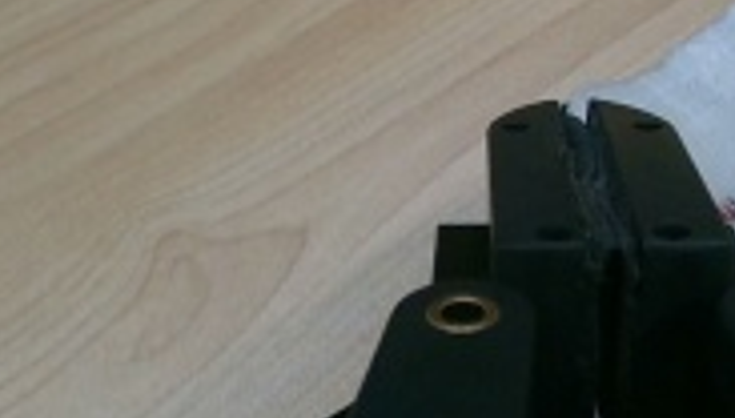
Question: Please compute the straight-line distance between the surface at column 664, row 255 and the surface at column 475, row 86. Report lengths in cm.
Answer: 11.2 centimetres.

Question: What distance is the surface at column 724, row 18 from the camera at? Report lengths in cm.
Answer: 18.6 centimetres.

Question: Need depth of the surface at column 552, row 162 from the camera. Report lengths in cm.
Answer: 9.5 centimetres.

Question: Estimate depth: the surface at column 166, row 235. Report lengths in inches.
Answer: 7.0 inches.

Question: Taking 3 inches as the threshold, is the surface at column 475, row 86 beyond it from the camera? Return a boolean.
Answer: True

